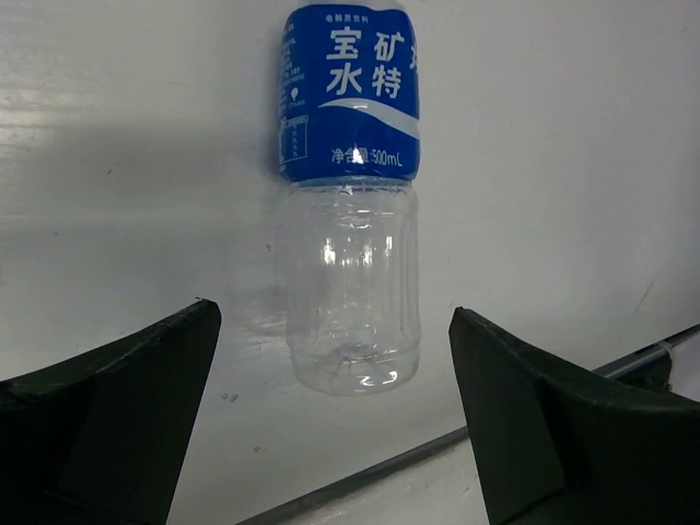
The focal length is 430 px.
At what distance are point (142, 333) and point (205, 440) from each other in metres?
0.138

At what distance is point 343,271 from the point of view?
0.251 meters

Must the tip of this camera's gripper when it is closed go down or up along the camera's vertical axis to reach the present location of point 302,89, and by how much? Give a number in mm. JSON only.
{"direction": "up", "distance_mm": 88}

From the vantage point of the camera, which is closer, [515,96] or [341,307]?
[341,307]

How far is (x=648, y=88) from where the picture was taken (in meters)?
0.393

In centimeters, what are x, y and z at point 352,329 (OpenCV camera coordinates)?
(0.2, 3.9, 26.4)

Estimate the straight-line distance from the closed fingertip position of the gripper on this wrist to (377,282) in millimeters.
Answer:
119

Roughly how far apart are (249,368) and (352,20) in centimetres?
17.3

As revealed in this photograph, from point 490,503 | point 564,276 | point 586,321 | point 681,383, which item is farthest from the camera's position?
point 681,383

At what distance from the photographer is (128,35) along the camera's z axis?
17.0cm

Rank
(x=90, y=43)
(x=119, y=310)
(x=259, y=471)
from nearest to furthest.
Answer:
(x=90, y=43) → (x=119, y=310) → (x=259, y=471)

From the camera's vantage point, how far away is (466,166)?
0.287 metres

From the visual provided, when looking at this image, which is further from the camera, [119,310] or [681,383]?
[681,383]

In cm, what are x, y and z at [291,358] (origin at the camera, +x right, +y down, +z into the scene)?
(-3.3, 5.2, 24.4)

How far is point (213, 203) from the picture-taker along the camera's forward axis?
20.2 cm

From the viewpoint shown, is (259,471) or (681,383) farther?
(681,383)

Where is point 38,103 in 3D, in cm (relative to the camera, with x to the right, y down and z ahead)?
(-11.7, -6.1, 15.9)

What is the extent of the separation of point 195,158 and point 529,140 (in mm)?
243

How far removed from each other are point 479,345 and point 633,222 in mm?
411

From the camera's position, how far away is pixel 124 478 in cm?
9.0

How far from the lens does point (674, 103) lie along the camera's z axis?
427 millimetres

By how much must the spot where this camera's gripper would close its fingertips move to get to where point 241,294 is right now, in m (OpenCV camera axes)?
(-0.049, -0.002, 0.070)

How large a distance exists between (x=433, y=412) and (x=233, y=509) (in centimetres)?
15.5

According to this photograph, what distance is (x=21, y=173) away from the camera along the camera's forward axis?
161mm

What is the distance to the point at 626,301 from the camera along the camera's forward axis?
0.461 meters

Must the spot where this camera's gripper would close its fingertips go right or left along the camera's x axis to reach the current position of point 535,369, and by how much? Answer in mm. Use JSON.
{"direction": "right", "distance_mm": 45}

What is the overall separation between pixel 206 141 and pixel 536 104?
0.795 ft
